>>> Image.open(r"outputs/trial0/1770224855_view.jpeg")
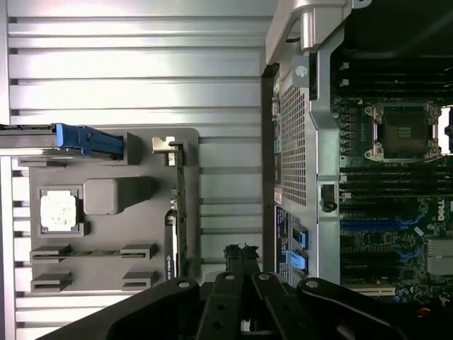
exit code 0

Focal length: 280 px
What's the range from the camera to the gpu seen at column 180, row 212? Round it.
30 centimeters
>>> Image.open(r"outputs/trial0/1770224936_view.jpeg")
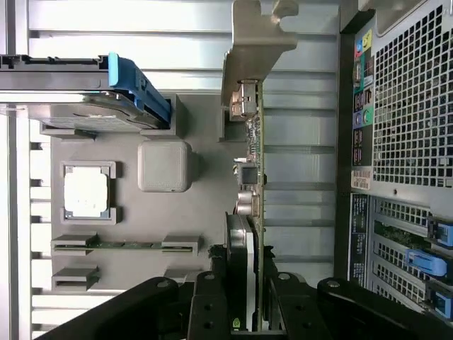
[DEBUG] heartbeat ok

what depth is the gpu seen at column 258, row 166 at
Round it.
14 centimeters
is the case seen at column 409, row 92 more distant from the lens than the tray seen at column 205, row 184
no
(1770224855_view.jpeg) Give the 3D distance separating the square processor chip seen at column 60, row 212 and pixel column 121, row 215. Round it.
7 centimeters
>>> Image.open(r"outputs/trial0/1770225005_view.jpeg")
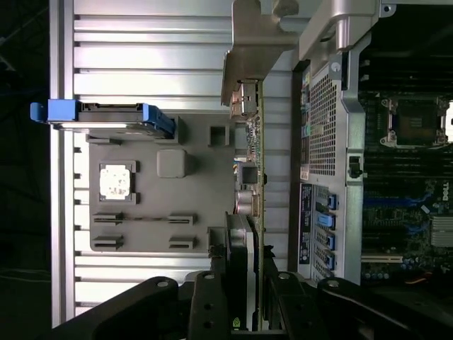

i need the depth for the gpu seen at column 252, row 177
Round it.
14 centimeters
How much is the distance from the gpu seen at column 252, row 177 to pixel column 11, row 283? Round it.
167 centimeters
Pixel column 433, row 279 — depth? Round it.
40 centimeters
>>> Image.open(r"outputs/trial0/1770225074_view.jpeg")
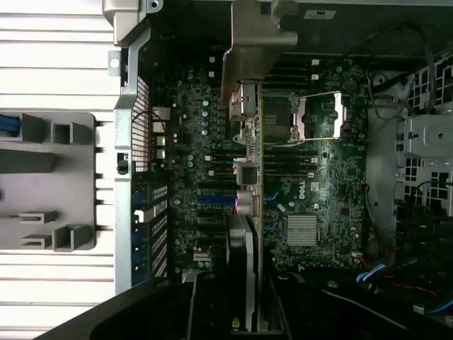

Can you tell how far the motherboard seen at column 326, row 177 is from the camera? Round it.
41 centimeters
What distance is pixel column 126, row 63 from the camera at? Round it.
27 centimeters
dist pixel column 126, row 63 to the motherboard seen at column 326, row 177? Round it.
30 centimeters
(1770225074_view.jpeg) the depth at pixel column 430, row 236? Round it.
33 centimeters
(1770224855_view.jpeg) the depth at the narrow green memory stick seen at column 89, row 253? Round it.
35 centimeters
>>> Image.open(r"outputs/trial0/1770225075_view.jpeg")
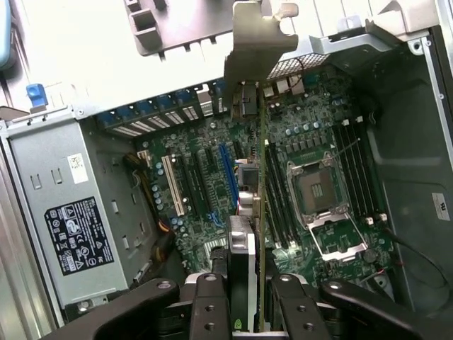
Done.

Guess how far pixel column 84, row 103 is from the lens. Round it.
25 centimeters
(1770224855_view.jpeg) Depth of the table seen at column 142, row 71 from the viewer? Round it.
36 centimeters
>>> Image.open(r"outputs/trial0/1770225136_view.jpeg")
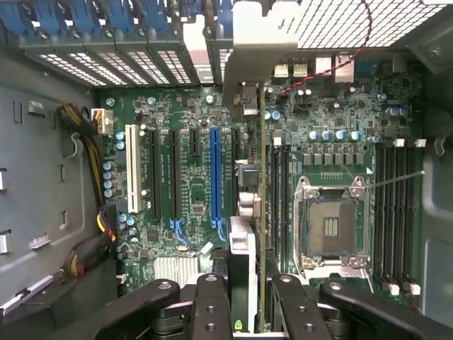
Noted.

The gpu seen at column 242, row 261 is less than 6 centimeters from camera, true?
no
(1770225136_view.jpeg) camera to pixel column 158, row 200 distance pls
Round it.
28 centimeters
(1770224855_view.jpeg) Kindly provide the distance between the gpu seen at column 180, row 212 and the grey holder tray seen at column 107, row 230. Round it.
13 centimeters
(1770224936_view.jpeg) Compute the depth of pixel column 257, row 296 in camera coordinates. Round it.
12 centimeters
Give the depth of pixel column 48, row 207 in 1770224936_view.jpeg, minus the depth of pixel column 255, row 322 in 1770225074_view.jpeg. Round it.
18 centimeters
